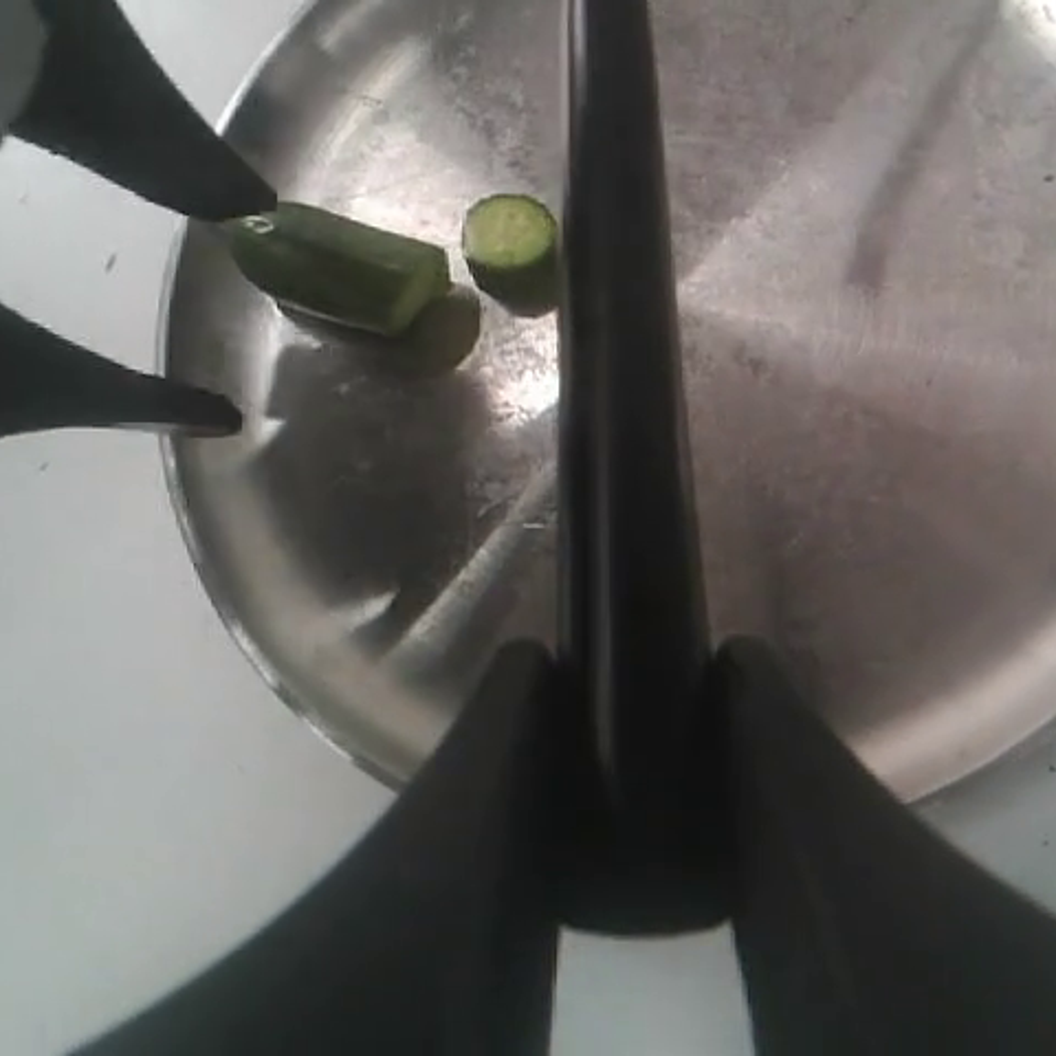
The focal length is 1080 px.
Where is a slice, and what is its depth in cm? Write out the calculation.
Location: (507, 232)
Edge pixels: (511, 194), (511, 311)
Size in the image = 311 - 194 = 117 px
Real size ≈ 2.8 cm
Distance from the camera = focal length * real size / size in the image = 1080 * 2.8 / 117 = 25.8 cm
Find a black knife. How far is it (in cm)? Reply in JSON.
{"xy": [612, 331], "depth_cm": 13.3}
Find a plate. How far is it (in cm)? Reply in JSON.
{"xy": [964, 441], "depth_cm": 24.6}
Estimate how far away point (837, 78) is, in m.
0.280
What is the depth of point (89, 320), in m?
0.320
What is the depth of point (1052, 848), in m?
0.222
